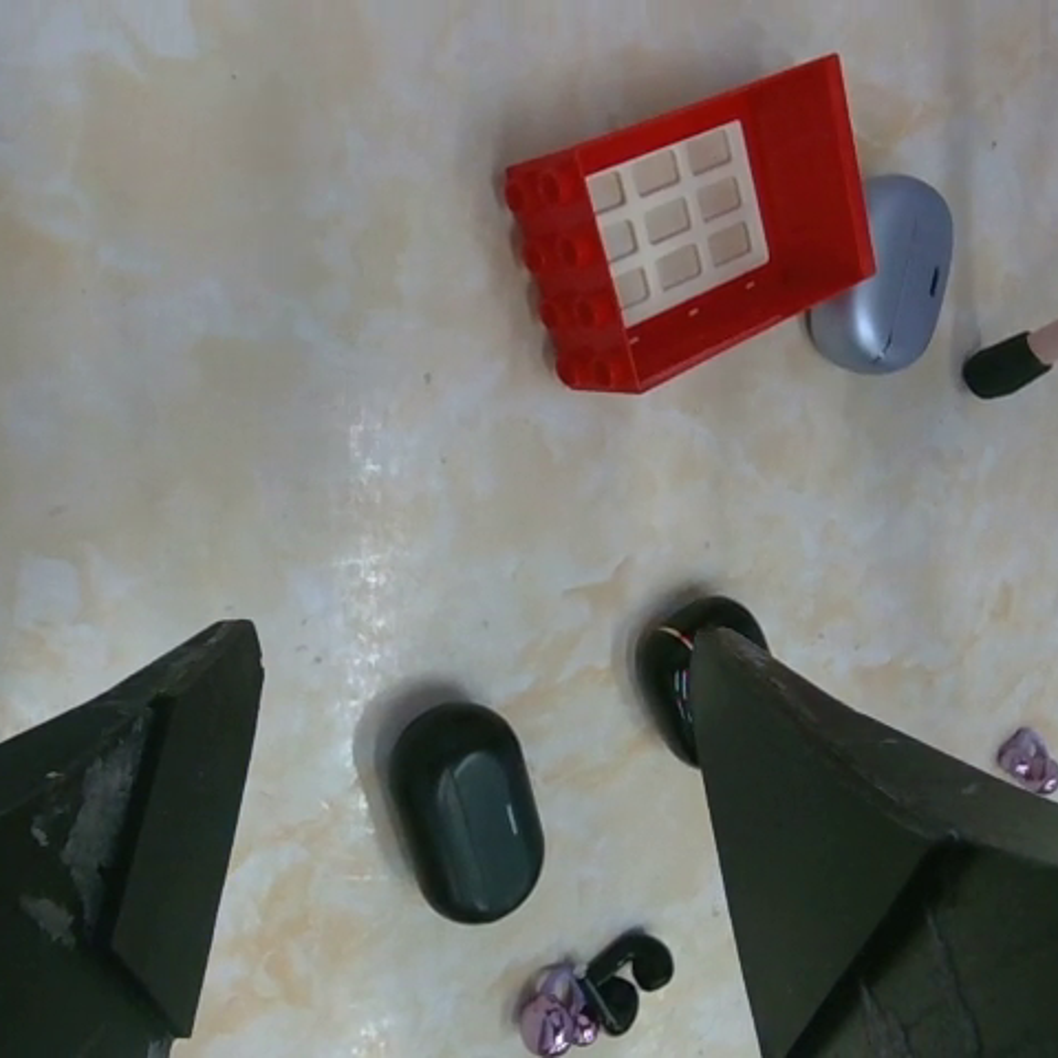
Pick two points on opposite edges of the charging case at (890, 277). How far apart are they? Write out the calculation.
True size ~ 6.1 cm
Edges: (851, 368), (930, 188)
Size in the image = sqrt((930 - 851)**2 + (368 - 188)**2) = 197 px
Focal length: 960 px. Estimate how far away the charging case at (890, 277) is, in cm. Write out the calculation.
Depth = focal length * true size / size in the image = 960 * 6.1 / 197 = 29.7 cm
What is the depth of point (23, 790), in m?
0.082
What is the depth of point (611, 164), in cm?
26.7
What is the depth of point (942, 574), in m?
0.381
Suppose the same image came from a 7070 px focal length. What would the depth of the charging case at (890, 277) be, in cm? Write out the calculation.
Depth = focal length * true size / size in the image = 7070 * 6.1 / 197 = 218.9 cm
